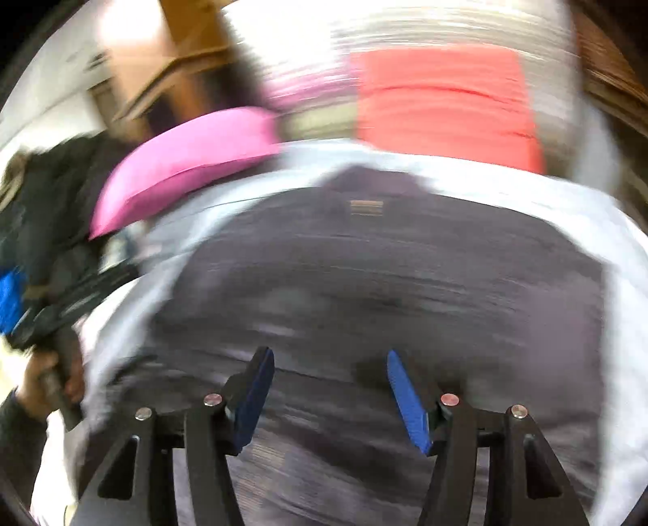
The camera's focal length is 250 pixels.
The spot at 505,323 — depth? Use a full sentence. Seen from the camera, the spot at 505,323 lies at a depth of 6.9 in.
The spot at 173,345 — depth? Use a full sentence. Seen from the camera, the spot at 173,345 lies at a depth of 11.0 in.
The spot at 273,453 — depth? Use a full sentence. Seen from the camera, the spot at 273,453 lies at a depth of 6.6 in.
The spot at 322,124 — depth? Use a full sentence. Seen from the camera, the spot at 322,124 lies at a depth of 27.8 in.
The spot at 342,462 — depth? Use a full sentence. Seen from the camera, the spot at 342,462 lies at a depth of 5.9 in.
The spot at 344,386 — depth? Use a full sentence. Seen from the camera, the spot at 344,386 lies at a depth of 7.6 in.
